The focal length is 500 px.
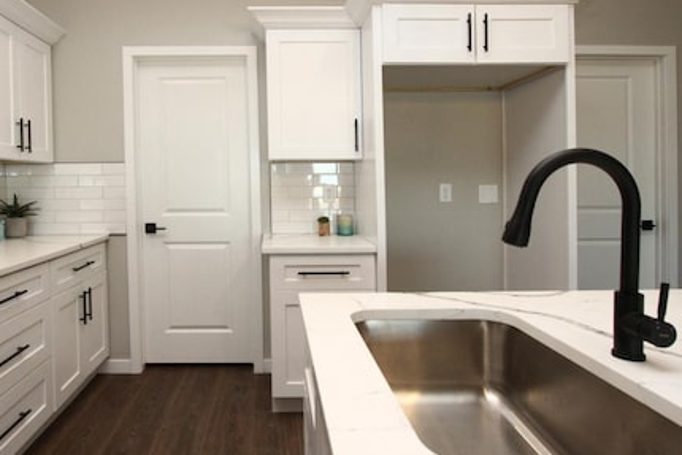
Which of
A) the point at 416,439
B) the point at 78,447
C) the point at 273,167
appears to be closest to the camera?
the point at 416,439

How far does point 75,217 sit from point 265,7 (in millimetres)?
1776

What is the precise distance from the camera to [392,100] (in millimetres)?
3292

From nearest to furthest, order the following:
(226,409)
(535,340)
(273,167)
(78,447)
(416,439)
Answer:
(416,439), (535,340), (78,447), (226,409), (273,167)

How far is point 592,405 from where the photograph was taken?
889 millimetres

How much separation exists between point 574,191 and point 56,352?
8.72ft

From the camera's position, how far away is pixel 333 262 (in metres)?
2.58

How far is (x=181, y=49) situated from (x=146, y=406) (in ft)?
7.06

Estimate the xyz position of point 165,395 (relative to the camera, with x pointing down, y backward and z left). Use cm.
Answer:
(97, -279, 102)

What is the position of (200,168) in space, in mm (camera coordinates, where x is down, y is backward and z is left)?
(-387, -3175, 931)

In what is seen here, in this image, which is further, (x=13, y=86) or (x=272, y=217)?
(x=272, y=217)

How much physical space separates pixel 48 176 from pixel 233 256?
1.30 metres

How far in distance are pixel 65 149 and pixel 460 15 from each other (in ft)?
8.05

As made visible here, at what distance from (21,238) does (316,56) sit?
203cm

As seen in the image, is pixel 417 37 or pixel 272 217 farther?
pixel 272 217

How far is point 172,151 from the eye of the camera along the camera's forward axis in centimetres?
315

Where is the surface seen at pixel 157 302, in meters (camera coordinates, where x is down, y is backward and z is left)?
(0.49, -3.17, 1.22)

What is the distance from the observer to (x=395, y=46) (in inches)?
98.7

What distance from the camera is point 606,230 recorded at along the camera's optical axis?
353 cm

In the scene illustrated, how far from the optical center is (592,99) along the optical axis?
11.5ft

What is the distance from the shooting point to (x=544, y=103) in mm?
2854

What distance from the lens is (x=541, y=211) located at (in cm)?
285

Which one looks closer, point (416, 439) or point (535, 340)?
point (416, 439)
